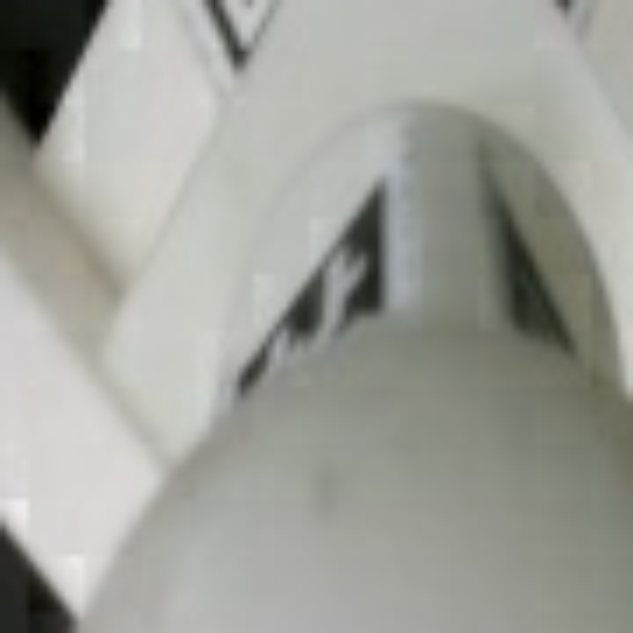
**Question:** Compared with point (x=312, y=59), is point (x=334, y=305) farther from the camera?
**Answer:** No.

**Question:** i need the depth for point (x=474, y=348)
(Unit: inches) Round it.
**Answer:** 3 inches.

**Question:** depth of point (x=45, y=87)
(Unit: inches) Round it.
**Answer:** 8 inches.

